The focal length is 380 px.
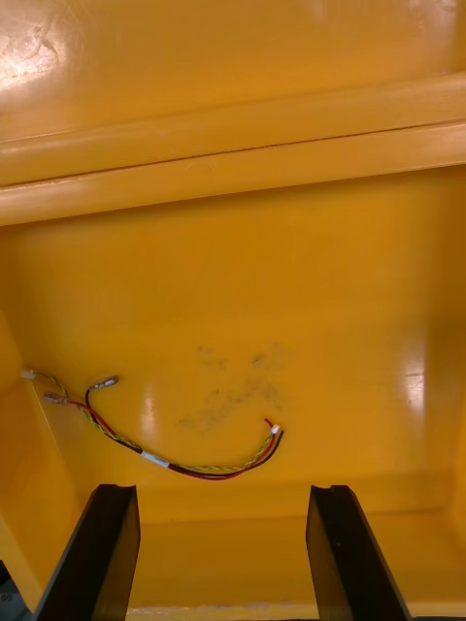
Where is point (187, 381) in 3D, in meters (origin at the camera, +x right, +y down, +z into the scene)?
(-0.025, 0.049, 0.262)

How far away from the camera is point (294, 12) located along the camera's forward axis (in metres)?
0.176

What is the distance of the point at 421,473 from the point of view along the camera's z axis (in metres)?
0.290

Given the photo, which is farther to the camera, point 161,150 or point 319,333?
point 319,333

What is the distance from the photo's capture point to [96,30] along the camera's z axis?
182mm

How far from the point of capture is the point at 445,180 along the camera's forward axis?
20.4 centimetres

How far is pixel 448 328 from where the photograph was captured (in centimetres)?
23.9

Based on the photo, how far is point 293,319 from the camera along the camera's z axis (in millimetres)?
241

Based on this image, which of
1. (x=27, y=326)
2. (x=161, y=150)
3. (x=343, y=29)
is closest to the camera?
(x=161, y=150)

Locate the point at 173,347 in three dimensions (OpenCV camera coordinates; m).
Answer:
(-0.034, 0.025, 0.252)

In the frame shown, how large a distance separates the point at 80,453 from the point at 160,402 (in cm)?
8.4

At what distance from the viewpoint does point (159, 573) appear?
28.9 cm

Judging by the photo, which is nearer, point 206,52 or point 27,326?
point 206,52

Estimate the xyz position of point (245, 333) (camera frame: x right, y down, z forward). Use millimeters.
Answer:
(13, 15, 246)

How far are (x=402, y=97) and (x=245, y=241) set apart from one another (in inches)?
4.24

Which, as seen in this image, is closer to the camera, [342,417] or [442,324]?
[442,324]

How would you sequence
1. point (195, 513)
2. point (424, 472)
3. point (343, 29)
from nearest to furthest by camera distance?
point (343, 29), point (424, 472), point (195, 513)

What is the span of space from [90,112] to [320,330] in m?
0.180

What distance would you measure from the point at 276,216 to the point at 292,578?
0.256m

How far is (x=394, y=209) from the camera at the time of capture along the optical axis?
0.693 ft

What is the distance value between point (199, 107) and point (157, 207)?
0.056 m

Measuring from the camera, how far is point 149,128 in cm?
14.1

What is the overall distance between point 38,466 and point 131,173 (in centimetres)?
22.9
